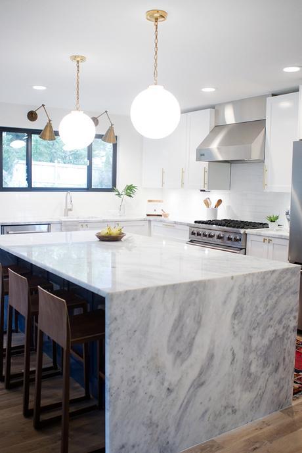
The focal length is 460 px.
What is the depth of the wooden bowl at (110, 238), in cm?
378.5
